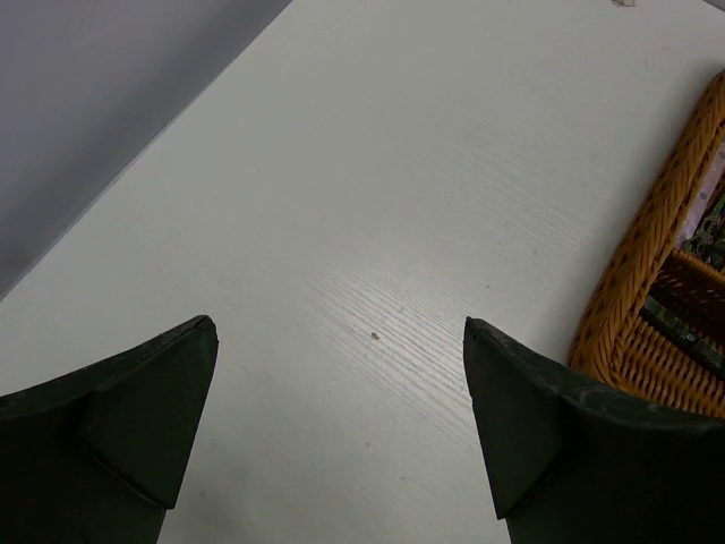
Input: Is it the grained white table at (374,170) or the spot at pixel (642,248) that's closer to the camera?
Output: That would be the spot at pixel (642,248).
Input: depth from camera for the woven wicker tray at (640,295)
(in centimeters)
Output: It's roughly 30.1 centimeters from the lens.
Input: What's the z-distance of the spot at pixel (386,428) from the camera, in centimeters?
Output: 32.6 centimeters.
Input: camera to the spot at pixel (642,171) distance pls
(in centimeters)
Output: Roughly 39.9 centimeters.
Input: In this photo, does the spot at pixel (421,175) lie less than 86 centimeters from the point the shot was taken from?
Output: yes
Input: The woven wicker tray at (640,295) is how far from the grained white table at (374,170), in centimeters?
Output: They're about 22.3 centimeters apart.
